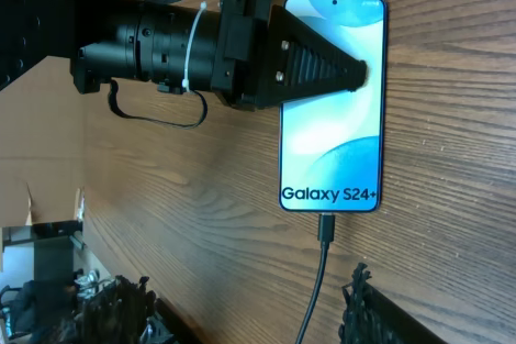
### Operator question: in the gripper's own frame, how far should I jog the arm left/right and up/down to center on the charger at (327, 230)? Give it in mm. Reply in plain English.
You'd move 61 millimetres right and 90 millimetres down.

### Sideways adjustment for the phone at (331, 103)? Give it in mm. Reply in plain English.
60 millimetres right.

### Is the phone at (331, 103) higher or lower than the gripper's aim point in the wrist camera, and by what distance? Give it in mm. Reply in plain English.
You need 5 millimetres up.

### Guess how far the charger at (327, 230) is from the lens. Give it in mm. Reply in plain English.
Somewhere near 280 millimetres.

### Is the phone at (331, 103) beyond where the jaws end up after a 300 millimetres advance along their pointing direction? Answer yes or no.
No.

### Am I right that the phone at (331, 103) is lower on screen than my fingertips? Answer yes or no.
No.

